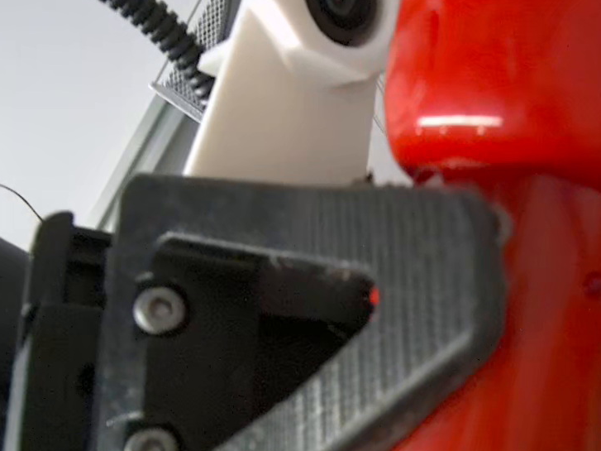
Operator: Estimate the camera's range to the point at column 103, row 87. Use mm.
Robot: 633 mm
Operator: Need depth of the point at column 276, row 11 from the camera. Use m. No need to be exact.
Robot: 0.13 m
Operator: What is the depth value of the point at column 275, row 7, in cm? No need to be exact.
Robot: 13 cm
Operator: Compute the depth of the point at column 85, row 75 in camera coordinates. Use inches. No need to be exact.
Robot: 25 in
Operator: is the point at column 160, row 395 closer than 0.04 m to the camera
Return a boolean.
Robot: false
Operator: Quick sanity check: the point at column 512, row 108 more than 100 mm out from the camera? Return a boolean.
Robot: false
